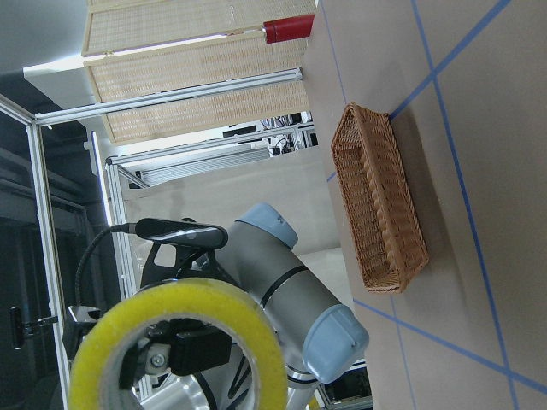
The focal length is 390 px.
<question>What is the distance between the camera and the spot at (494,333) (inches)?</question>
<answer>20.1 inches.</answer>
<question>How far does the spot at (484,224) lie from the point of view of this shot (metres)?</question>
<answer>0.488 metres.</answer>
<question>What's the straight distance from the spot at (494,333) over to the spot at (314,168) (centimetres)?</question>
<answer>137.2 centimetres.</answer>
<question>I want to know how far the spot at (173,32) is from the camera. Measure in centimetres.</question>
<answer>167.9 centimetres.</answer>
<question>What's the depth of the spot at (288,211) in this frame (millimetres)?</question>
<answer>1797 millimetres.</answer>
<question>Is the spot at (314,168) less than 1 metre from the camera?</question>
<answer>No.</answer>
